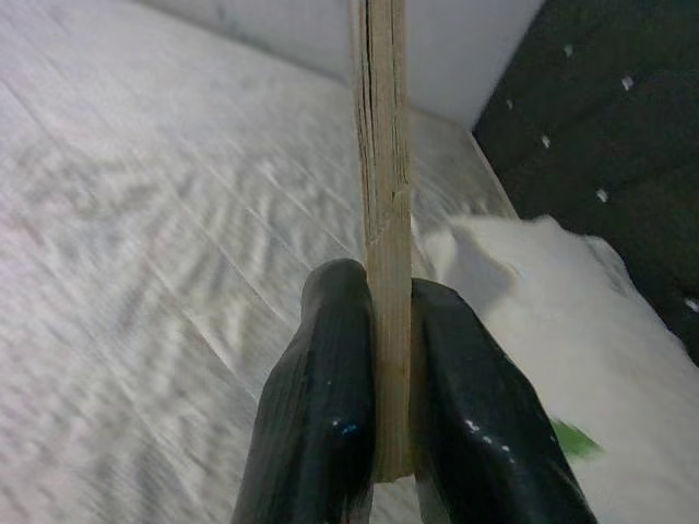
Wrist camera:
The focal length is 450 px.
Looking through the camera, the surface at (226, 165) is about 76.5 cm away.
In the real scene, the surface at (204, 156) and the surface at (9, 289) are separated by 38.9 cm, point to point.
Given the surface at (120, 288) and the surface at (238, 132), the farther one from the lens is the surface at (238, 132).
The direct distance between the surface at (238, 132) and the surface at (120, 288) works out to 47.2 cm.
